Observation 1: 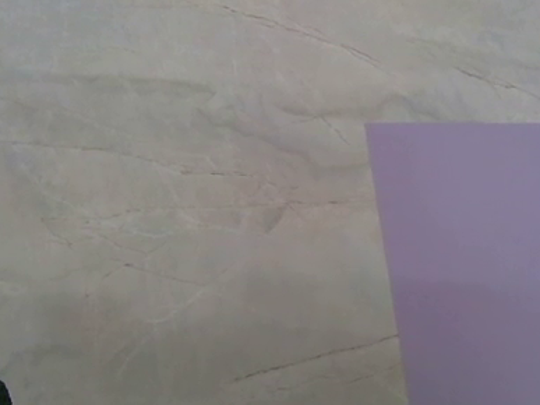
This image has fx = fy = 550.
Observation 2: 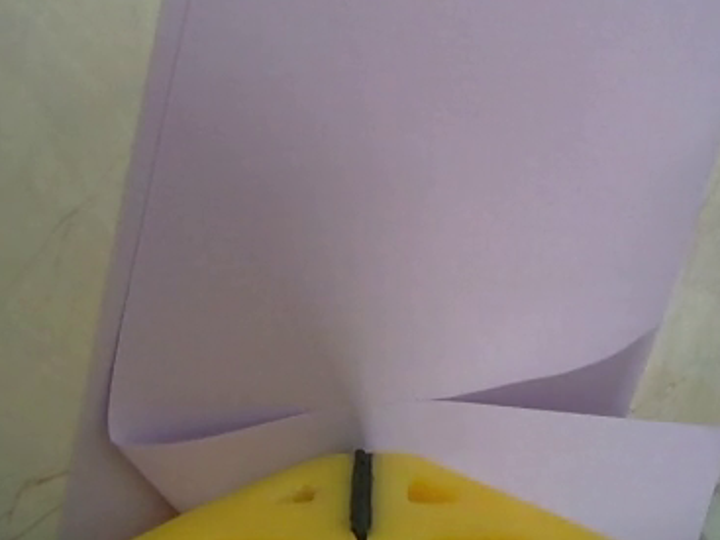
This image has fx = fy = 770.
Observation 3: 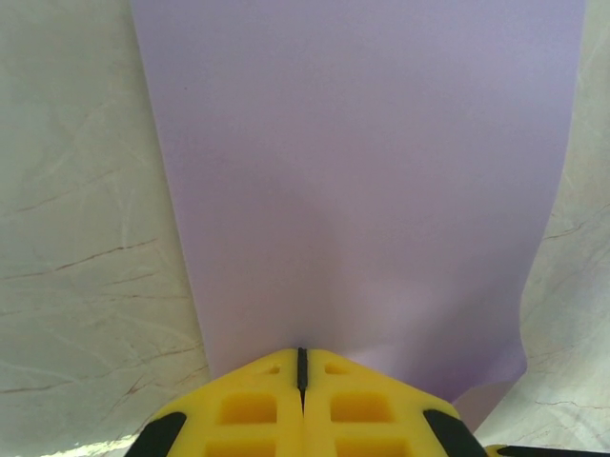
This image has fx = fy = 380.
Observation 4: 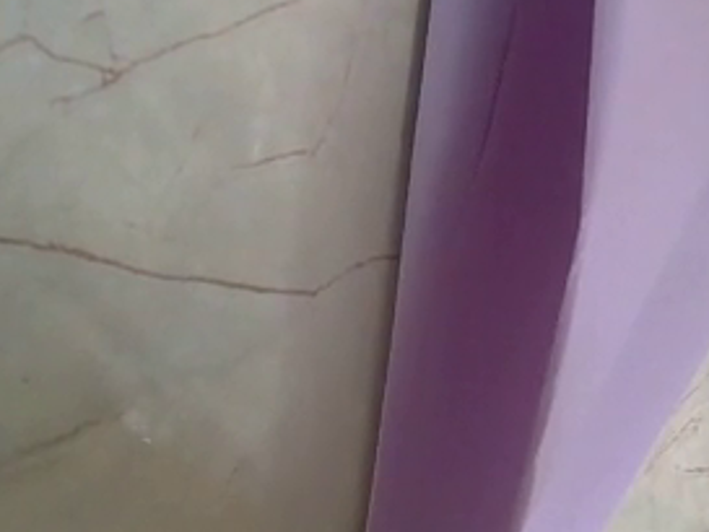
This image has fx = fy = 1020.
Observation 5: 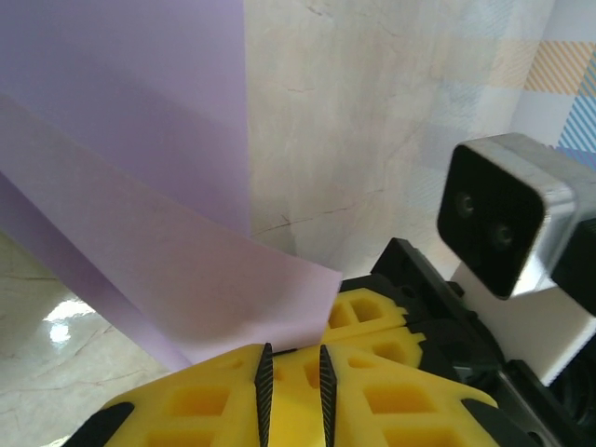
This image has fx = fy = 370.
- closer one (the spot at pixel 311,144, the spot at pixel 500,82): the spot at pixel 311,144
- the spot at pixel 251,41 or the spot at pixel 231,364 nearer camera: the spot at pixel 231,364
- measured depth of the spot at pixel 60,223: 0.079 m
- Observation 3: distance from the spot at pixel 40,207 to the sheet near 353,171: 0.059 m
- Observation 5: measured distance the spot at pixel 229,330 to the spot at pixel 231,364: 0.034 m
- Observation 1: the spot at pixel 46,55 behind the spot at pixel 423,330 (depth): 0.058 m
